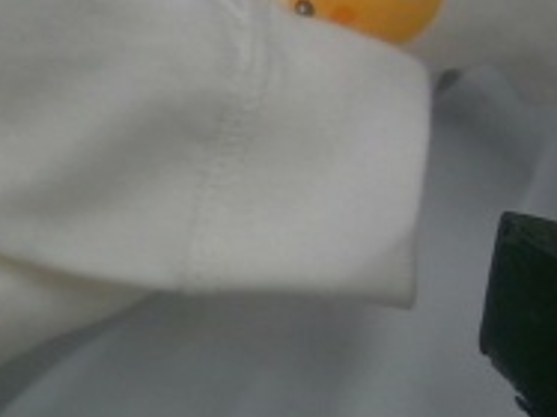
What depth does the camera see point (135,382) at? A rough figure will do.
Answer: around 13 cm
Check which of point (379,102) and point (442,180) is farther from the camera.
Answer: point (442,180)
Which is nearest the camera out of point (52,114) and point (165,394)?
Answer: point (52,114)
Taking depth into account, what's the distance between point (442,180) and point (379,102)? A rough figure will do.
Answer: around 9 cm
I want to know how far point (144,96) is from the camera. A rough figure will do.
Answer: around 9 cm
